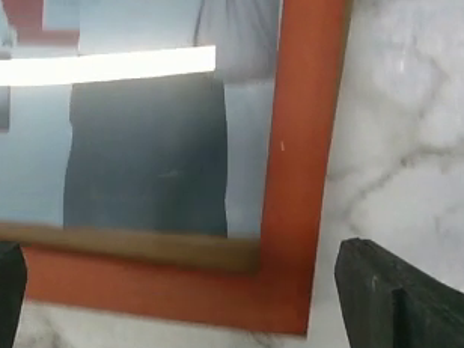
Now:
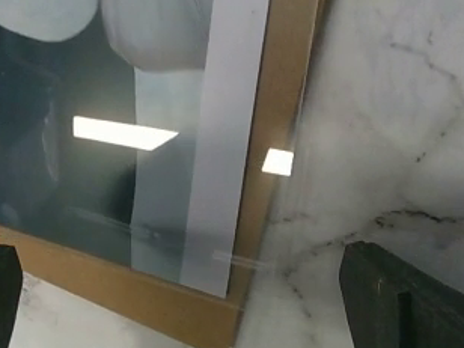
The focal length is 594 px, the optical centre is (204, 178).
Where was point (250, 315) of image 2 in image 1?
[321, 257]
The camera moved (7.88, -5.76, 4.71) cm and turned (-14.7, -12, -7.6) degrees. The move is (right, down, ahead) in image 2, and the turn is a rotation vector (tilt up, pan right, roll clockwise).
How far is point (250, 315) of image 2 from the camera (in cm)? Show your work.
In image 1: (321, 257)
Lens distortion: small
Without the rotation = (321, 257) rotated by (14.7, 12, 7.6) degrees = (455, 128)
Shift in x = 455 - 250 = 205 px
Pixels from centre = 455 - 204 = 251 px
Depth = (focal length * move right - pixels from centre * move ahead) / shift = (594 * 7.88 - 251 * 4.71) / 205 = (4680.72 - 1182.21) / 205 = 3498.51 / 205 = 17.1 cm
